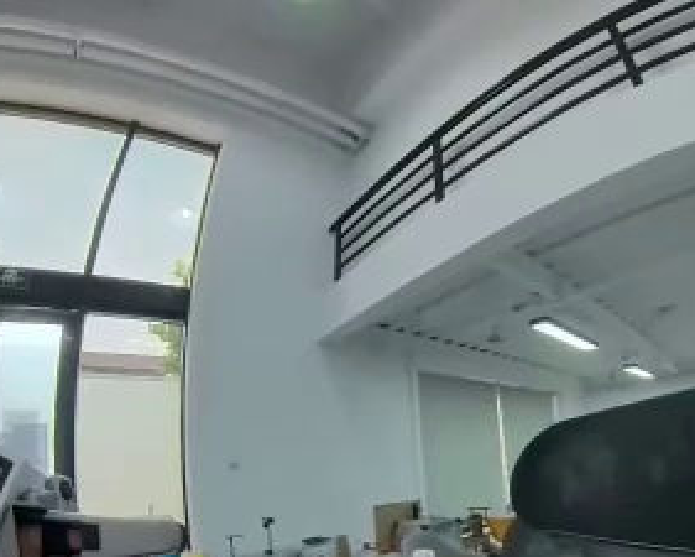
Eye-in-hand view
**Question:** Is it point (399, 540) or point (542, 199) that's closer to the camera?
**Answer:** Point (542, 199).

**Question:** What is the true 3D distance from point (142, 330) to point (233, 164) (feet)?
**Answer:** Roughly 6.0 ft in a straight line.

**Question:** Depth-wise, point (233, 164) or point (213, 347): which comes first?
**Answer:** Closer: point (213, 347)

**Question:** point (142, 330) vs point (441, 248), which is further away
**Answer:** That's point (142, 330).

